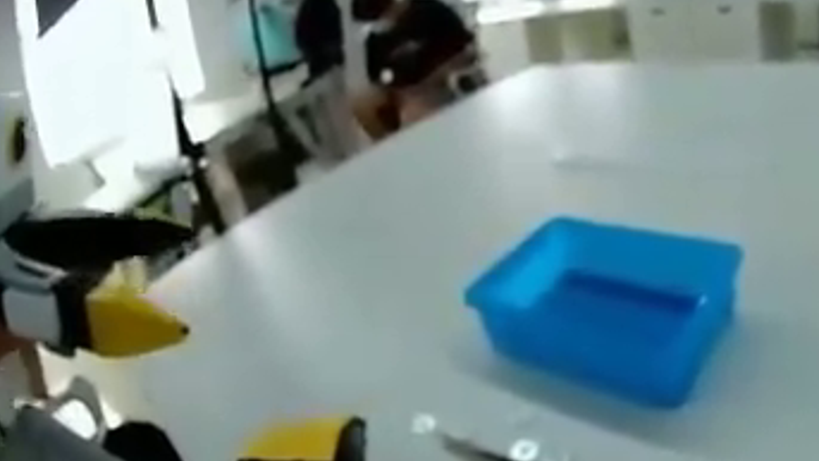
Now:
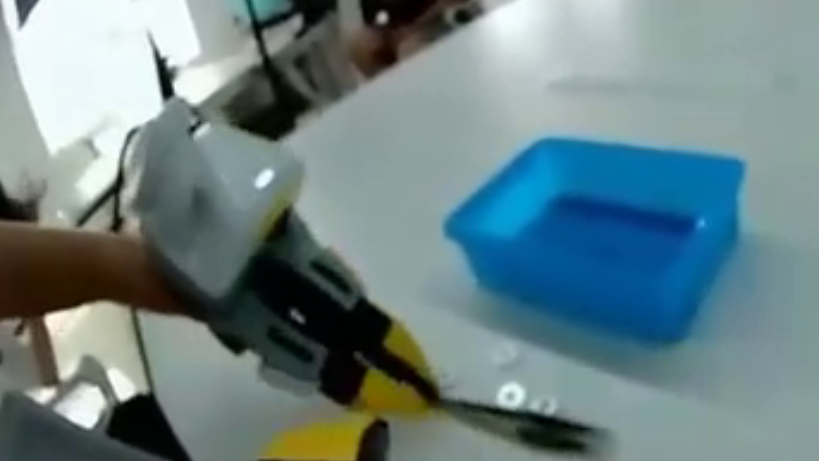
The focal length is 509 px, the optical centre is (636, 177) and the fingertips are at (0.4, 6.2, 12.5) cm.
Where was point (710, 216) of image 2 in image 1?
[710, 295]
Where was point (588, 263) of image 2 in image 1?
[601, 335]
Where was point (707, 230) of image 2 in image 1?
[708, 307]
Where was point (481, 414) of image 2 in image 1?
out of view
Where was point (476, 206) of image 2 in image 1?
[494, 278]
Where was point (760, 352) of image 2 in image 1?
[755, 416]
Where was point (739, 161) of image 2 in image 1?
[736, 246]
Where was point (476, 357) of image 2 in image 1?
[491, 415]
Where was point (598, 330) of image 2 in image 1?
[604, 394]
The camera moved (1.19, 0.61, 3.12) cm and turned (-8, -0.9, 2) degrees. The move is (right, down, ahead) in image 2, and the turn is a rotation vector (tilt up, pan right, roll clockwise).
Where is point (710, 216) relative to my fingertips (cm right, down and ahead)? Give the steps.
Match in image 1: (710, 295)
Lens distortion: too large to triangulate
Estimated depth ≈ 28.4 cm
Right of the camera = (x − centre x) × depth ÷ focal length = (710 − 636) × 28.4 ÷ 509 = 4.1 cm
Down from the camera = (y − centre y) × depth ÷ focal length = (216 − 177) × 28.4 ÷ 509 = 2.2 cm
Offset = (right, down, depth) − fingertips = (4.1, 2.2, 28.4) − (0.4, 6.2, 12.5) = (3.7, -4.0, 15.9) cm
Between the fingers? no
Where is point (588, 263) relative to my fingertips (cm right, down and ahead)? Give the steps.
Match in image 1: (601, 335)
Lens distortion: small
Without the rotation = (601, 335) rotated by (8, 0.9, -2) degrees = (614, 261)
Shift in x = 614 − 588 = 26 px
Pixels from centre = 614 − 636 = -22 px
Depth = (focal length × move right − pixels from centre × move ahead) ÷ shift = (509 × 1.19 − (-22) × 3.12) ÷ 26 = (605.71 − (-68.64)) ÷ 26 = 674.35 ÷ 26 = 25.9 cm
Right of the camera = (x − centre x) × depth ÷ focal length = (588 − 636) × 25.9 ÷ 509 = -2.4 cm
Down from the camera = (y − centre y) × depth ÷ focal length = (263 − 177) × 25.9 ÷ 509 = 4.4 cm
Offset = (right, down, depth) − fingertips = (-2.4, 4.4, 25.9) − (0.4, 6.2, 12.5) = (-2.8, -1.8, 13.4) cm
Between the fingers? no
